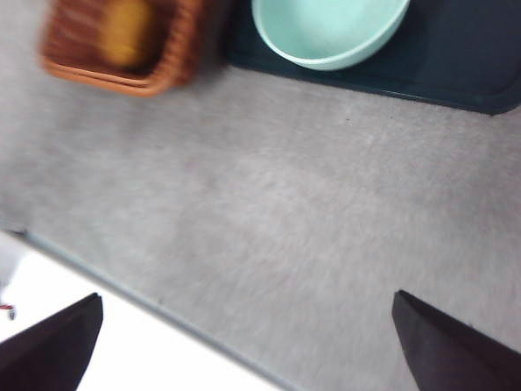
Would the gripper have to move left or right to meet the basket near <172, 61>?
left
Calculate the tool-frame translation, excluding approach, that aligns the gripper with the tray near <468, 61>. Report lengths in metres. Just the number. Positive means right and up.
+0.162, +0.068
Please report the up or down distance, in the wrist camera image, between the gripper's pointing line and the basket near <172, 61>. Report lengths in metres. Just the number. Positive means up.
+0.067
